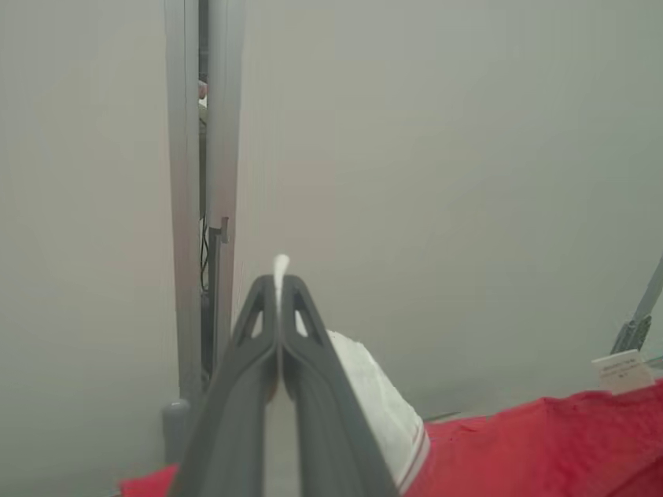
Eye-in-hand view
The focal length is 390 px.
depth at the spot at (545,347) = 800 mm.
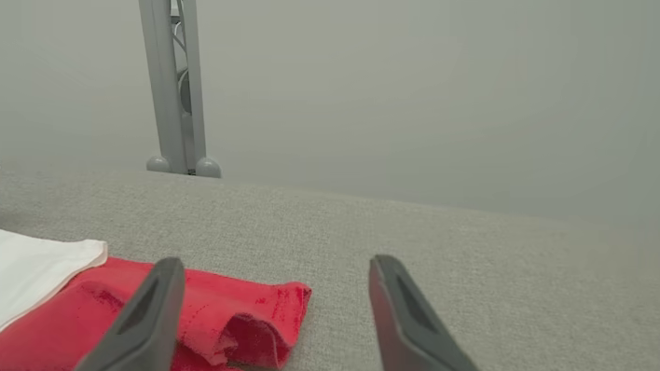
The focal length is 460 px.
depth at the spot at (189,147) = 685 mm.
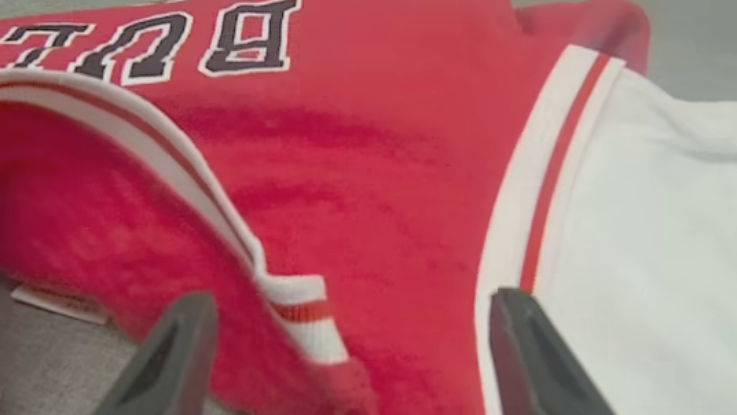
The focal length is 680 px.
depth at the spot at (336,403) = 115 mm.
